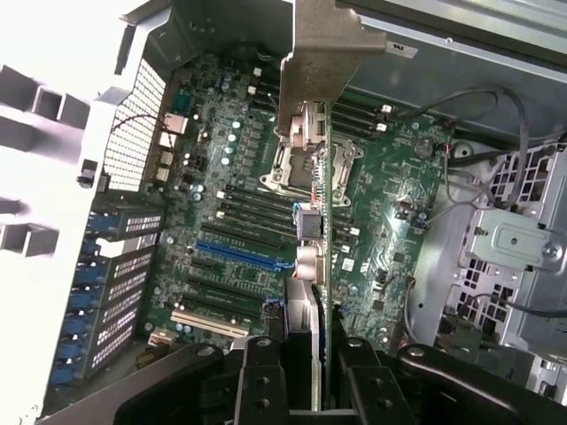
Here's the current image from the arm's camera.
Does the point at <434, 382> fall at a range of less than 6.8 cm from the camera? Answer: nope
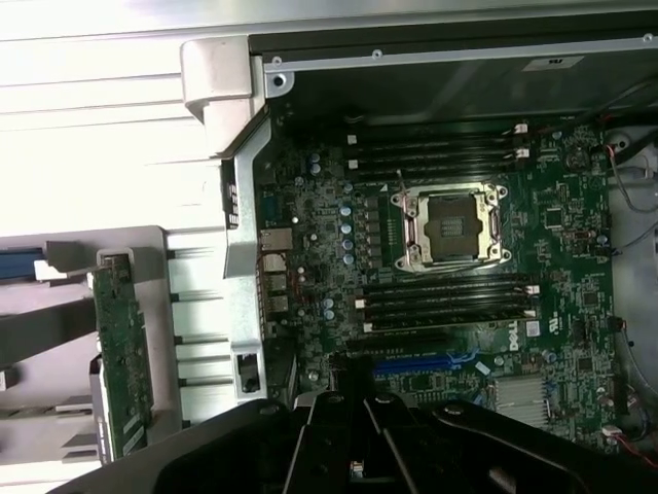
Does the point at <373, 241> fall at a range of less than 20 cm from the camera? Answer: nope
